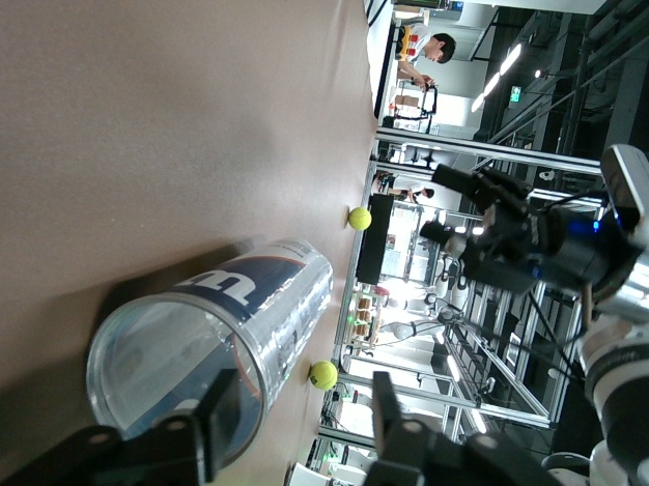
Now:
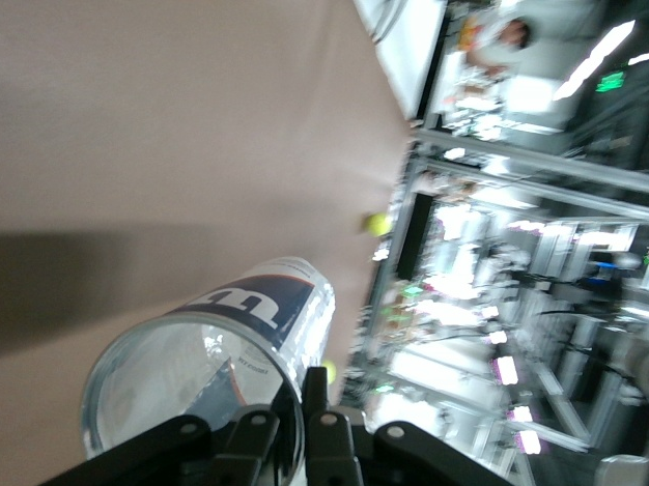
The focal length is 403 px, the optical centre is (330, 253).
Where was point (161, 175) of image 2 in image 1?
[258, 113]
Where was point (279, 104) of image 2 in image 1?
[321, 65]
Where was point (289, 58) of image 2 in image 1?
[330, 18]
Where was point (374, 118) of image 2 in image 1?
[360, 108]
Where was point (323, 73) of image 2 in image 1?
[343, 44]
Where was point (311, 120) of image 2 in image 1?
[334, 93]
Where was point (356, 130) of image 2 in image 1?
[352, 115]
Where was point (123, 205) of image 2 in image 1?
[235, 139]
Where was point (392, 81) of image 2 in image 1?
[369, 73]
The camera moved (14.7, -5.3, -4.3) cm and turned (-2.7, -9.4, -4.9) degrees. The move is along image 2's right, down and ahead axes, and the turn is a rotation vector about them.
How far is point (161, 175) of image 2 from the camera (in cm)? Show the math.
In image 1: (258, 113)
Lens distortion: small
Corrected for the turn = (258, 113) rotated by (2.7, 9.4, 4.9) degrees = (337, 90)
Parallax in x = 337 − 161 = 176 px
Pixels from centre = 337 − 330 = 7 px
Depth = (focal length × move right − pixels from centre × move ahead) ÷ parallax = (403 × 14.7 − 7 × (-4.3)) ÷ 176 = (5924.1 − (-30.1)) ÷ 176 = 5954.2 ÷ 176 = 33.8 cm
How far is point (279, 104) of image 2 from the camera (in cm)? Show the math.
In image 1: (321, 65)
Lens distortion: small
Corrected for the turn = (321, 65) rotated by (2.7, 9.4, 4.9) degrees = (406, 41)
Parallax in x = 406 − 279 = 127 px
Pixels from centre = 406 − 330 = 76 px
Depth = (focal length × move right − pixels from centre × move ahead) ÷ parallax = (403 × 14.7 − 76 × (-4.3)) ÷ 127 = (5924.1 − (-326.8)) ÷ 127 = 6250.9 ÷ 127 = 49.2 cm
